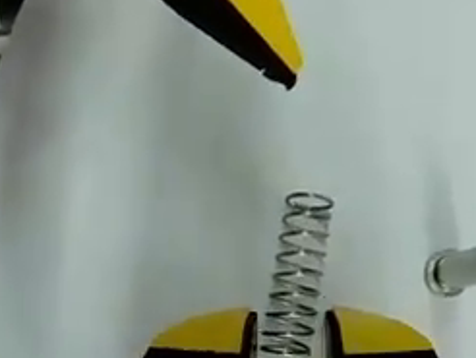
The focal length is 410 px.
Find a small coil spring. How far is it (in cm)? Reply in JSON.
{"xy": [289, 329], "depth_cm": 11.4}
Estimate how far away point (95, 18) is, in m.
0.176
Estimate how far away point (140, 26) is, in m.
0.172
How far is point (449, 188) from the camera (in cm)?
13.8
